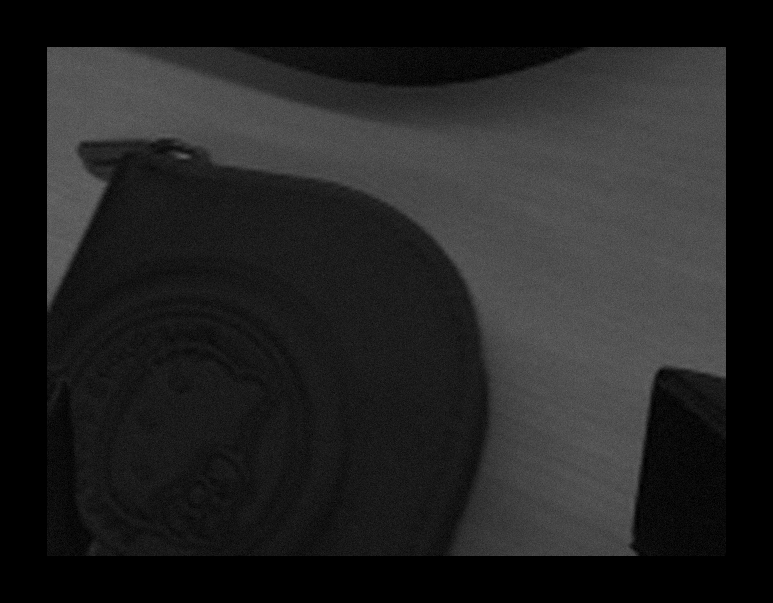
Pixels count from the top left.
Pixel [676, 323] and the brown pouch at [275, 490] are 78 mm apart.
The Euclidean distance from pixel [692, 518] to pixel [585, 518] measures 65 mm.
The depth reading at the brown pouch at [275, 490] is 139 mm.
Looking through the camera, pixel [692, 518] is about 93 mm away.
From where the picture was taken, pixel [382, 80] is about 182 mm away.
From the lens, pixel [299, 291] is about 149 mm away.
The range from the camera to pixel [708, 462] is 90 mm.
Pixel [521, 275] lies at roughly 169 mm from the camera.
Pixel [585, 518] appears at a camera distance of 156 mm.
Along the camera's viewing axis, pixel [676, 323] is 162 mm out.
